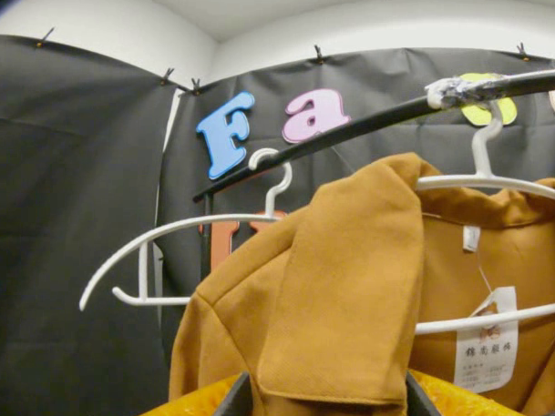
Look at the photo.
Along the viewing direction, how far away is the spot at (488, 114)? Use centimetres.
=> 63.2 centimetres
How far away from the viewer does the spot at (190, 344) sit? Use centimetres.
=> 14.1 centimetres
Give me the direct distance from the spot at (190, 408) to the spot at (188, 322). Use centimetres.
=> 6.2 centimetres
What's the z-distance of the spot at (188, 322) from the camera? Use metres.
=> 0.145 metres
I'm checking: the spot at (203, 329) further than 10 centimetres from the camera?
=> Yes
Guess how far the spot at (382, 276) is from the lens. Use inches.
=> 4.4 inches
